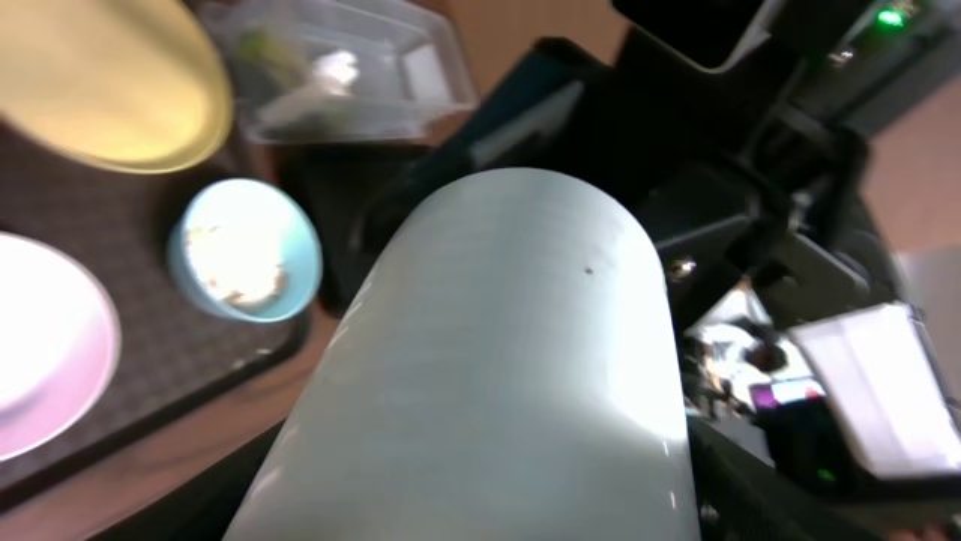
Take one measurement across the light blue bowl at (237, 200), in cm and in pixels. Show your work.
Real span ≈ 12.0 cm
Opposite edges: (171, 235), (320, 265)
Span in pixels = √((320 - 171)² + (265 - 235)²) = 152 px
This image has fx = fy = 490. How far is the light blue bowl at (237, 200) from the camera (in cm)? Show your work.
Distance from the camera = focal length · real span / span in pixels = 490 · 12.0 / 152 = 38.7 cm
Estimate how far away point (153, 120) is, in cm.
39.1
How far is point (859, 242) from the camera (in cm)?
23.0
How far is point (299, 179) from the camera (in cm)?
49.6
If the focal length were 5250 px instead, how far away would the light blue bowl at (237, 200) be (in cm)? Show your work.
Distance from the camera = focal length · real span / span in pixels = 5250 · 12.0 / 152 = 414.5 cm
